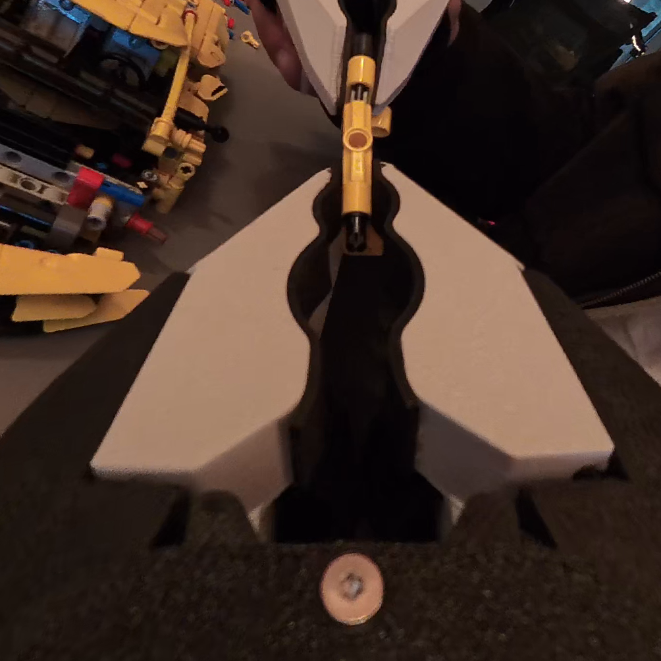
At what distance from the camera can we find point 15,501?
0.068 metres

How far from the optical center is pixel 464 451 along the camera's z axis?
0.234 feet

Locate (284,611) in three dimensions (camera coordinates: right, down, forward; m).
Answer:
(-0.004, 0.024, 0.055)

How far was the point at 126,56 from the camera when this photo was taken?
217mm

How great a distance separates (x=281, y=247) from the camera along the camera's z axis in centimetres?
10.0

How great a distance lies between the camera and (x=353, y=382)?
235mm

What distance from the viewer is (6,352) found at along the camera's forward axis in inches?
6.94

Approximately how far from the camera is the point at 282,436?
0.241ft

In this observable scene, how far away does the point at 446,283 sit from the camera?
9.2 centimetres

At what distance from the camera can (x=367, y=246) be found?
139 millimetres

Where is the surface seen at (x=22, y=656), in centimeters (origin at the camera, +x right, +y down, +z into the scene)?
(-2.6, 2.6, 5.4)

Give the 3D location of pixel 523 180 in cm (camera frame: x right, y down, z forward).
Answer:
(14.7, -11.6, 37.8)
